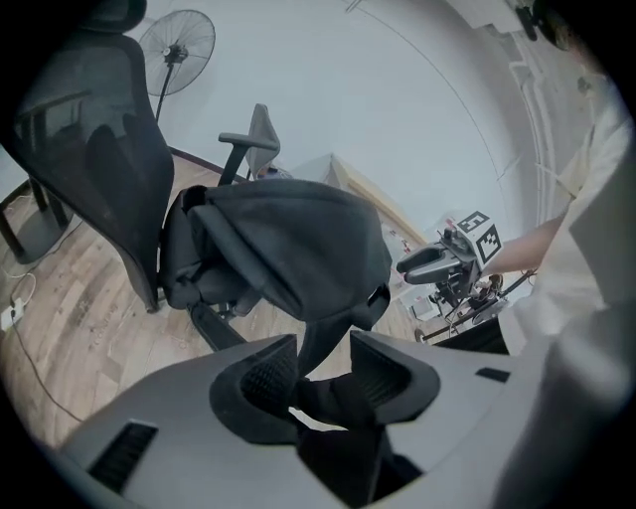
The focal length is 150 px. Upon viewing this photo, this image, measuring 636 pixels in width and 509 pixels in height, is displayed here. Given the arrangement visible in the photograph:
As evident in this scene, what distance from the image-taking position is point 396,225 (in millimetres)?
694

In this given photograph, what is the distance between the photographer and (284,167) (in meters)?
1.364

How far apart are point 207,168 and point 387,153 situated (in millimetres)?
1914

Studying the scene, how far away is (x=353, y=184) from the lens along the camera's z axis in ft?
1.832

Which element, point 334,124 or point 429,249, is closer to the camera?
point 429,249

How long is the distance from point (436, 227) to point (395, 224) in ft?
5.208

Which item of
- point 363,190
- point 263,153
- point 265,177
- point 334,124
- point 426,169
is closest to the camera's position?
point 363,190

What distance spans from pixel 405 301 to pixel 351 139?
1944 mm

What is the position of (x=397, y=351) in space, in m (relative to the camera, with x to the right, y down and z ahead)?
(0.041, 0.052, 0.069)

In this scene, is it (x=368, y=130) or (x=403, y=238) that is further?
(x=368, y=130)

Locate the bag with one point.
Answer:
(289, 240)

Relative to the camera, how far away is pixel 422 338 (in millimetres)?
1457

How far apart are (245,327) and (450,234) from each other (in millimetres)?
954

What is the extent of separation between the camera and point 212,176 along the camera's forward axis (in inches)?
49.45

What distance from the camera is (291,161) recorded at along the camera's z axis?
132.6cm

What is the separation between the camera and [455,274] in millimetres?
215

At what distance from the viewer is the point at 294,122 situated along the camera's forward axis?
1.079 metres

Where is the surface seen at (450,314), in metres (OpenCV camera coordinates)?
(2.614, 1.170, 2.353)
